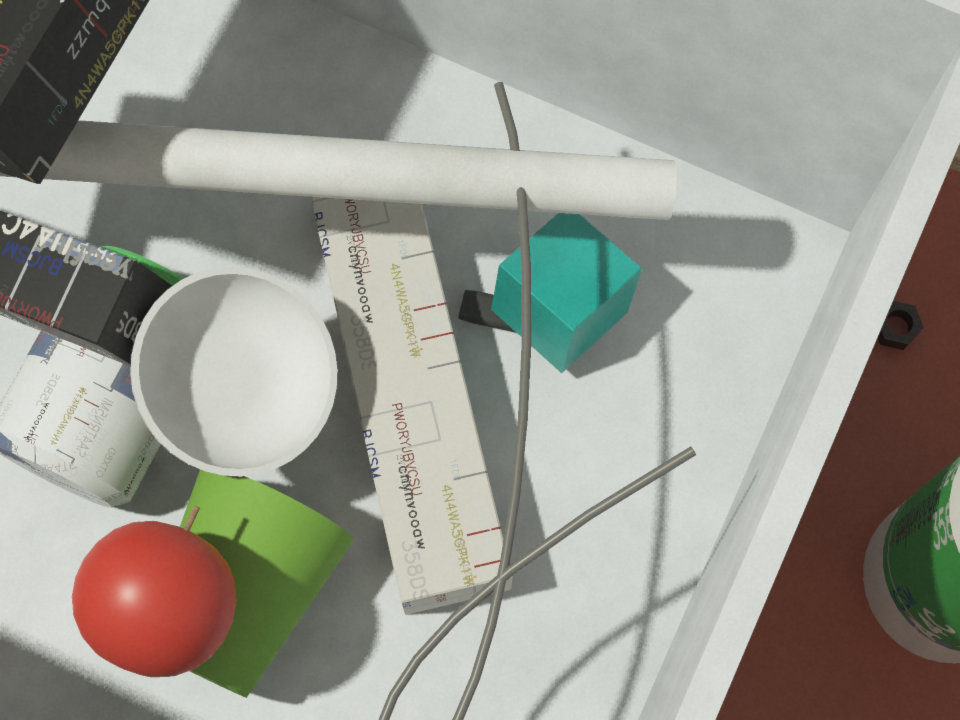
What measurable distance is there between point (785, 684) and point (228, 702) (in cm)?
24.6

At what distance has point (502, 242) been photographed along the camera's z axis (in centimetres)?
82.2

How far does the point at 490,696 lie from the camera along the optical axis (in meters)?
0.76

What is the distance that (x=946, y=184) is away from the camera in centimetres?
83.3

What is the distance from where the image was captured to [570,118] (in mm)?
840

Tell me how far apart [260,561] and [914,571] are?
26.5 cm

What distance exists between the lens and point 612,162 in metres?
0.71

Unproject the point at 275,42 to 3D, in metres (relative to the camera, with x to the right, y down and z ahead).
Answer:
(-0.100, -0.156, 0.851)

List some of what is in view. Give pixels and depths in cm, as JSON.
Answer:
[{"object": "nut", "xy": [911, 322], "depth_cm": 80.6}, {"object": "bowl", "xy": [234, 371], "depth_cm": 74.1}]

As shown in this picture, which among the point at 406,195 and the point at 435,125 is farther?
the point at 435,125

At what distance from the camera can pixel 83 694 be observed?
30.08 inches

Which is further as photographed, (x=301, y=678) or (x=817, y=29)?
(x=301, y=678)

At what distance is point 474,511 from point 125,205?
0.23 metres

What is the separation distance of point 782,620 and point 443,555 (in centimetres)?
15.8

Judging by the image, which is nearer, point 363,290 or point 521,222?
point 521,222

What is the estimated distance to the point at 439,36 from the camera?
828 millimetres

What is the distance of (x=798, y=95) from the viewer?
723 mm

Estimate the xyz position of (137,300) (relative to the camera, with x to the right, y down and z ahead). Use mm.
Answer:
(-140, -24, 706)
